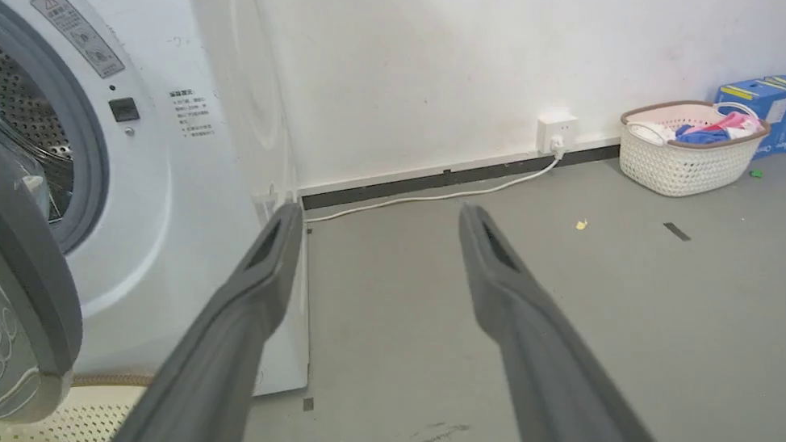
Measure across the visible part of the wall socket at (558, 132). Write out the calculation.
True size ~ 10.8 cm
Opposite edges: (537, 132), (578, 132)
Size in pixels = 578 - 537 = 41 px
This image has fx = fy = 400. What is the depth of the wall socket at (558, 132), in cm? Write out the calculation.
Depth = focal length * true size / size in pixels = 400 * 10.8 / 41 = 105.4 cm
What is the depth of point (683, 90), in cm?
103.7
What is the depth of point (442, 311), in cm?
73.9
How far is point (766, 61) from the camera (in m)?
1.023
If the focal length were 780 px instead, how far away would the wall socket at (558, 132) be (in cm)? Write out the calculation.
Depth = focal length * true size / size in pixels = 780 * 10.8 / 41 = 205.5 cm
